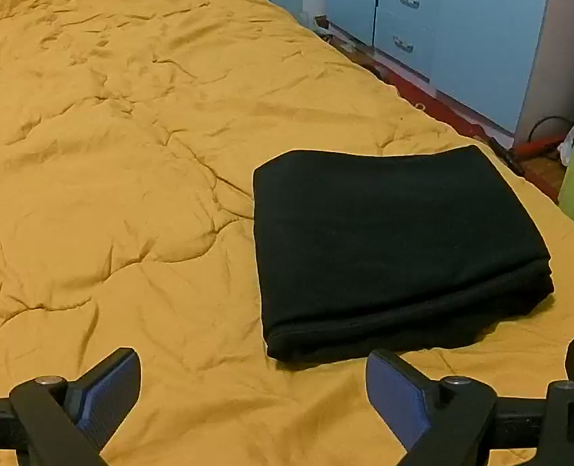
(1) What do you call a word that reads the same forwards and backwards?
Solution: A word that reads the same both ways is called a palindrome.
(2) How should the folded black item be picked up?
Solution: Pinch its layers together gently at a folded edge and lift slowly so it stays folded.
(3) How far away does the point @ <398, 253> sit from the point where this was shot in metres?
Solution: 0.402
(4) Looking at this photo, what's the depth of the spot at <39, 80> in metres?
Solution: 0.765
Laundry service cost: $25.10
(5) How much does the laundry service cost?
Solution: The laundry service costs $25.10.
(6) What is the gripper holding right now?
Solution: Nothing, it's open and empty.
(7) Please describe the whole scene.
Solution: A folded black piece of fabric lies on a wrinkled yellow quilted cover. Blue cabinets or drawers stand in the background at the upper right. Two dark gripper fingers reach into view from the lower left and lower right.
